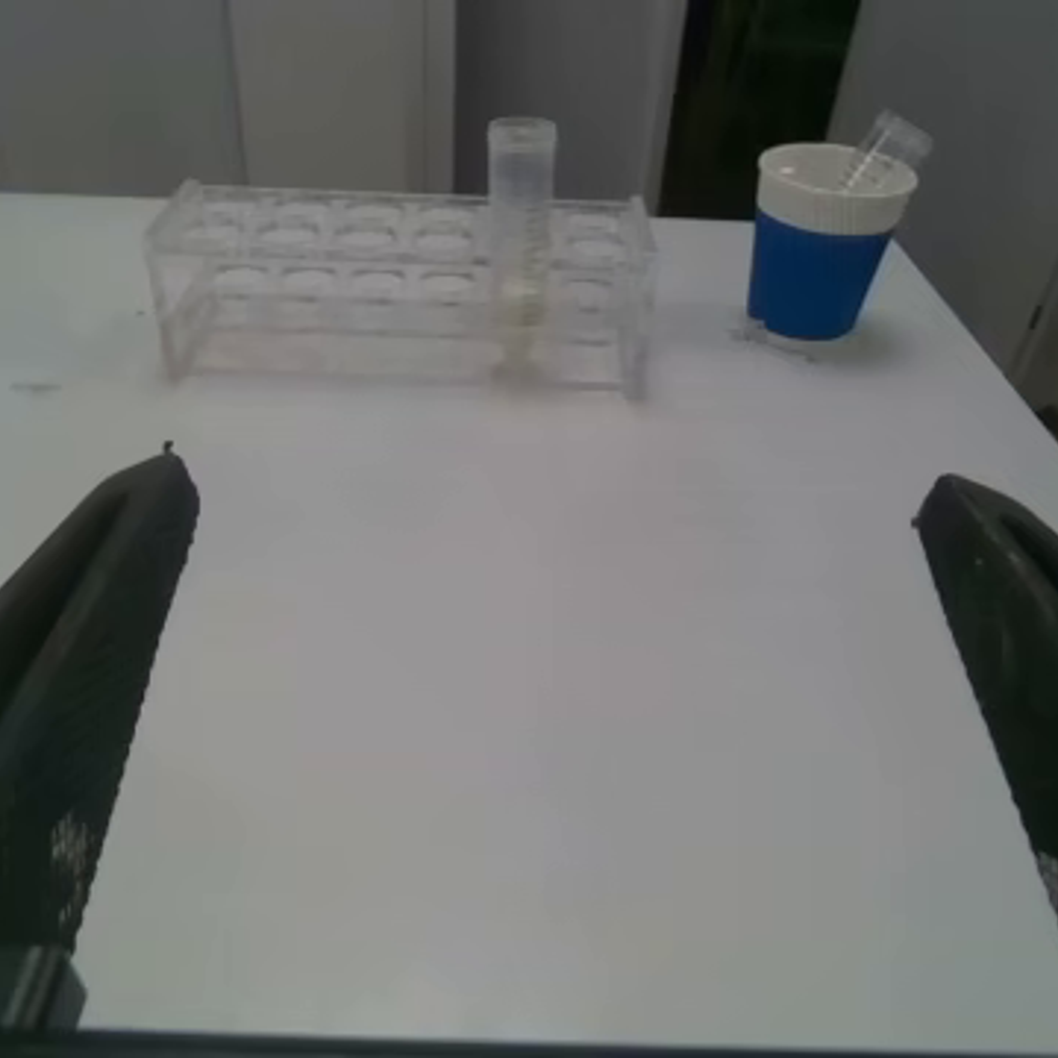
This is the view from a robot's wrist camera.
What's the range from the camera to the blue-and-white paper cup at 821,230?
47.2 cm
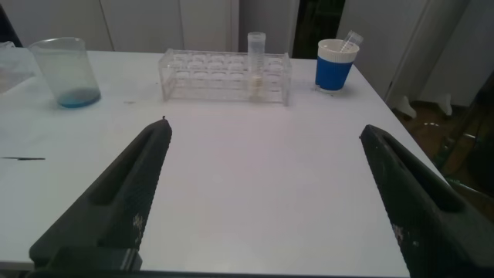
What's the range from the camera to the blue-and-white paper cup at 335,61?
47.3 cm
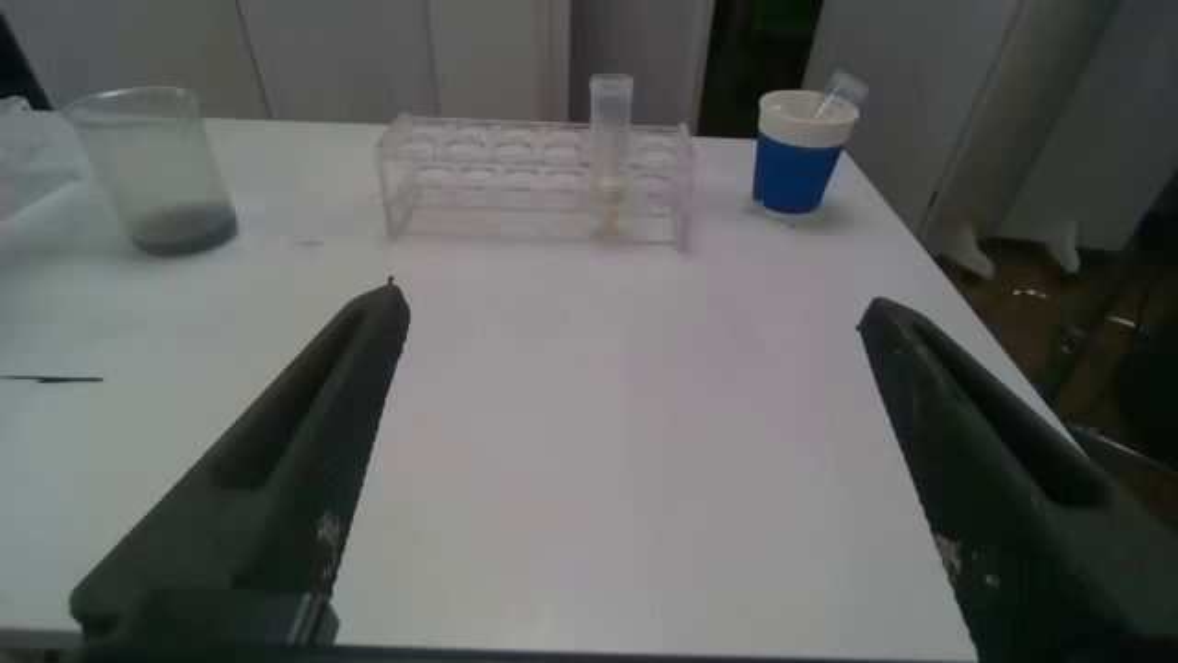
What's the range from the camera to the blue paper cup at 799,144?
47.1 cm
